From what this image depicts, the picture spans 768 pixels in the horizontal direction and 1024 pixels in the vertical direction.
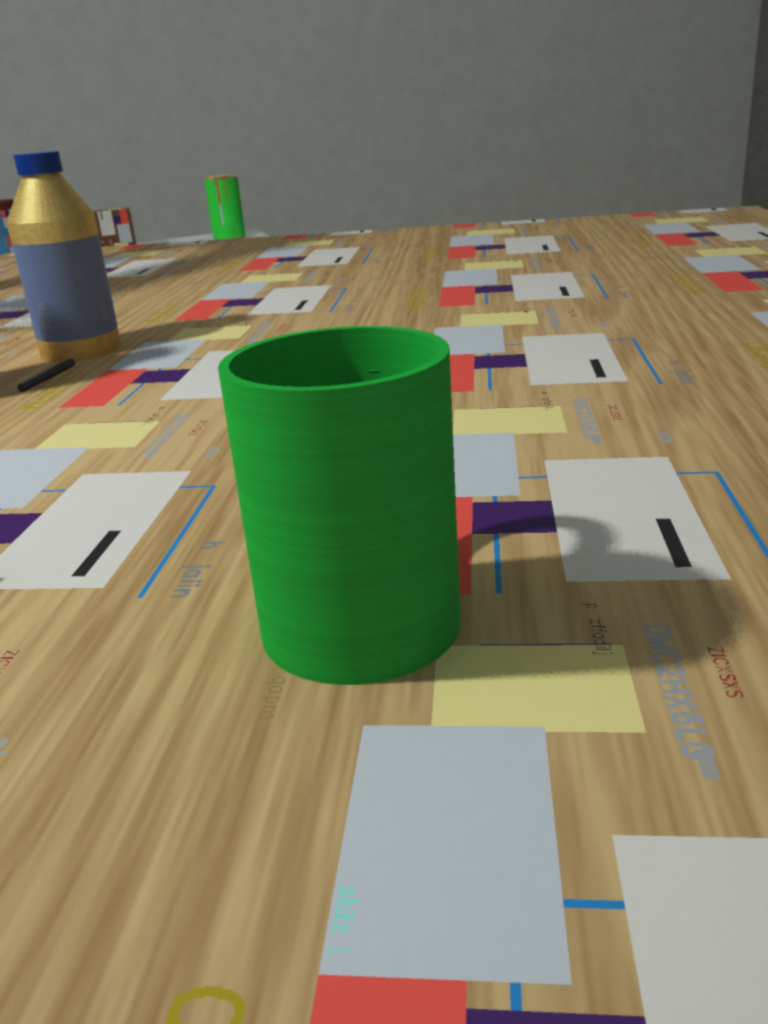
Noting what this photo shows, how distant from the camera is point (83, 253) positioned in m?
0.61

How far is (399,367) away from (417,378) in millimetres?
49

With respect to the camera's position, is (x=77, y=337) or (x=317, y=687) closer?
(x=317, y=687)

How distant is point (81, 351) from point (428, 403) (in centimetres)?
46.7

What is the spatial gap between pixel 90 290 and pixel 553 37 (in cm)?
401.2

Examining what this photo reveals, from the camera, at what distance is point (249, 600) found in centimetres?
30.4

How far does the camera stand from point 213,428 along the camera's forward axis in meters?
0.47

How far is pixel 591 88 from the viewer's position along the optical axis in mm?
4096

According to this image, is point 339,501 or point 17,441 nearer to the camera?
point 339,501

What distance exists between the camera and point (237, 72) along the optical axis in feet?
11.73

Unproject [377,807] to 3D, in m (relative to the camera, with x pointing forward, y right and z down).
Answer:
(0.211, -0.002, 0.072)

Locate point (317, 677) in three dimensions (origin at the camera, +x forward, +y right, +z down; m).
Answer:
(0.257, -0.020, 0.049)

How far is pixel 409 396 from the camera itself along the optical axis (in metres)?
0.22

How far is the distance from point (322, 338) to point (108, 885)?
0.544ft

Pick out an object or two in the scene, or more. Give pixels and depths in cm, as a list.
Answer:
- mug [347,498]: 22.9 cm
- bottle [60,264]: 60.0 cm

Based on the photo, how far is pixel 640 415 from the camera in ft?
1.45

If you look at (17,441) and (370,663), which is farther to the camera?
(17,441)

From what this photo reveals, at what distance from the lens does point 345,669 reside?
253 mm
